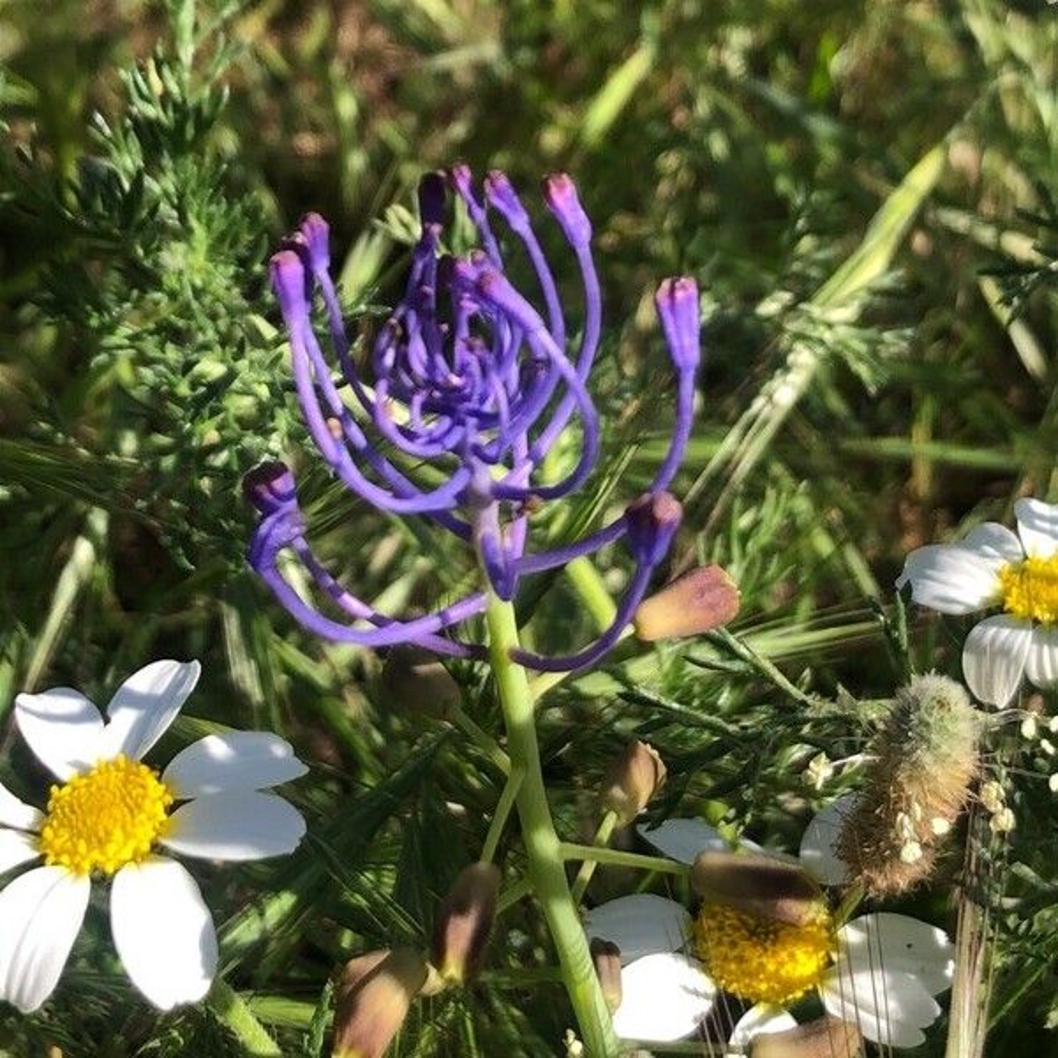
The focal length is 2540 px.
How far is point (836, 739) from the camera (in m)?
0.23
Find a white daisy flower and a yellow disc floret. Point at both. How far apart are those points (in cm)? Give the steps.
White daisy flower: pixel (766, 961), depth ≈ 22.8 cm
Yellow disc floret: pixel (764, 953), depth ≈ 22.8 cm
Gap across the image ≈ 0.1 cm
Depth gap = 22.8 − 22.8 = 0.0 cm
Straight-line distance = √(gap across the image² + depth gap²) = √(0.1² + 0.0²) = 0.1 cm
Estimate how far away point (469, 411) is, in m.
0.21
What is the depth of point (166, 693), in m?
0.23
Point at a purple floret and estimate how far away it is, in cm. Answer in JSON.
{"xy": [462, 409], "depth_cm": 20.6}
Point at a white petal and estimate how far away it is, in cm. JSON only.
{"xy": [231, 764], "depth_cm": 22.6}
